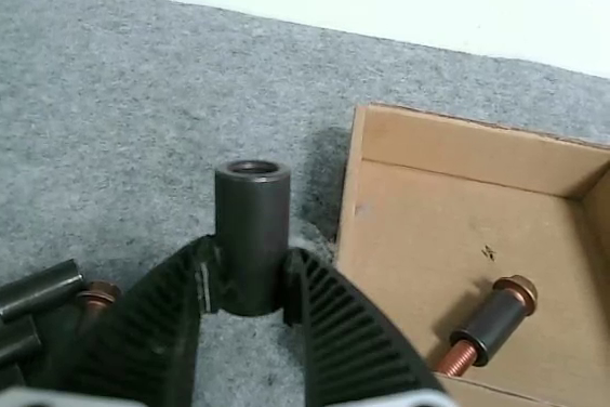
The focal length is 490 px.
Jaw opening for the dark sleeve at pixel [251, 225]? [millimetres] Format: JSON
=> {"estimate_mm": 18}
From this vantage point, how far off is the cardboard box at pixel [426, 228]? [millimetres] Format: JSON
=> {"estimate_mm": 273}
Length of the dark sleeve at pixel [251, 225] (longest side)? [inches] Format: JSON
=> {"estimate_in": 1.6}
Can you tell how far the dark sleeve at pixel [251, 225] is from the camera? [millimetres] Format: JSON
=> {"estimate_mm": 119}
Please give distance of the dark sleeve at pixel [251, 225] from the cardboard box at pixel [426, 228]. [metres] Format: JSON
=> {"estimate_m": 0.180}
